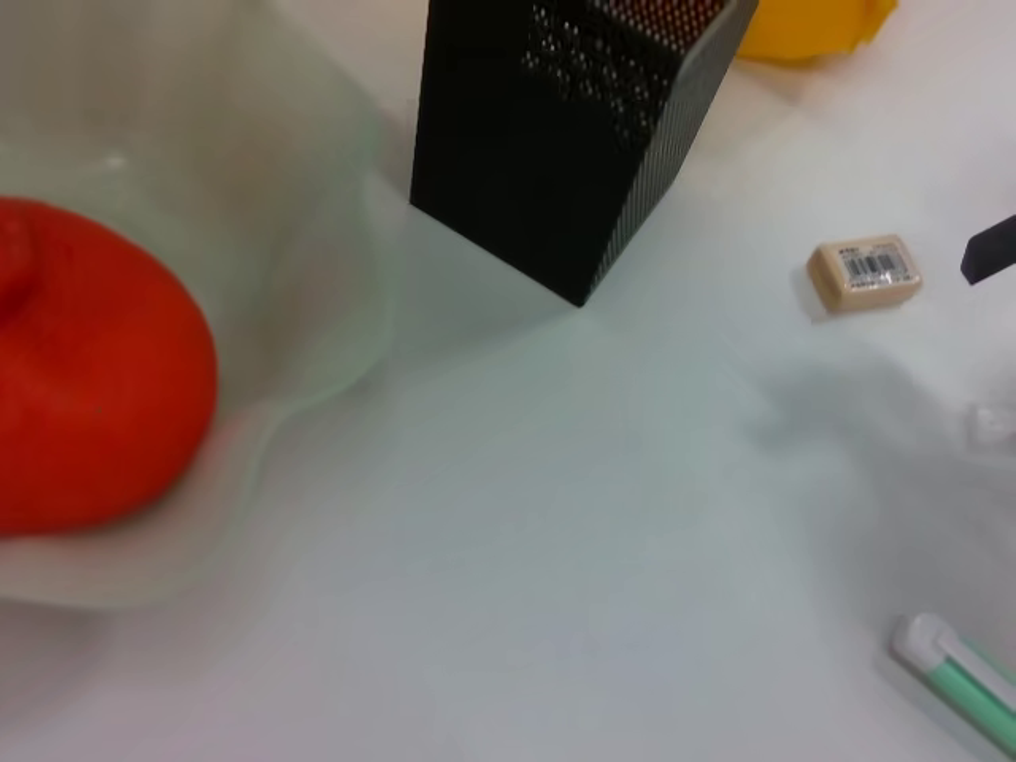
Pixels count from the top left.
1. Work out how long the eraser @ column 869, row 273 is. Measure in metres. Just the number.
0.035
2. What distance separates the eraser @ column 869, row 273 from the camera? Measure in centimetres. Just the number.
33.1
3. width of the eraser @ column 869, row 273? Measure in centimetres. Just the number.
2.4
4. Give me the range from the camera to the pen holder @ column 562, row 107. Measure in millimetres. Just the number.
258
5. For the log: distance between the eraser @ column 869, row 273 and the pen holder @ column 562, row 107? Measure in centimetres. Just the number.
13.6
